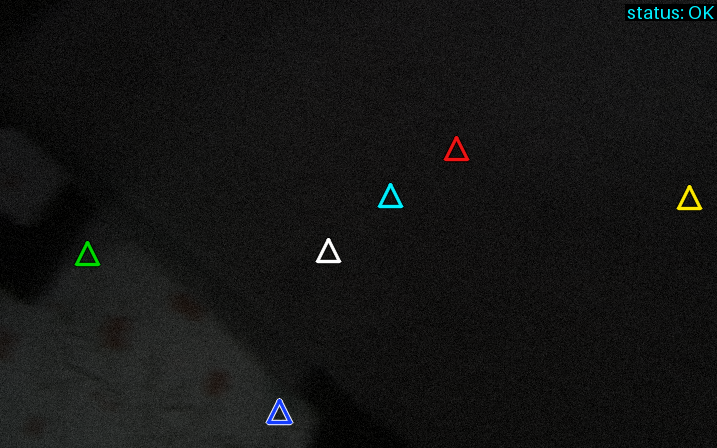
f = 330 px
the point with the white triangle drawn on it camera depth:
0.074 meters
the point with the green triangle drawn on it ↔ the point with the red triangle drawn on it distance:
0.145 meters
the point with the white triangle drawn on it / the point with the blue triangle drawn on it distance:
0.063 meters
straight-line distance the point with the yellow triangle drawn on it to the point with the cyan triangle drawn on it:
0.060 meters
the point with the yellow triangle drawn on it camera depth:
0.065 meters
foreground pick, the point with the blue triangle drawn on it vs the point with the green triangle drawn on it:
the point with the blue triangle drawn on it
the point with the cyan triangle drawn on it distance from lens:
0.074 meters
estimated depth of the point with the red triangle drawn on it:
0.073 meters
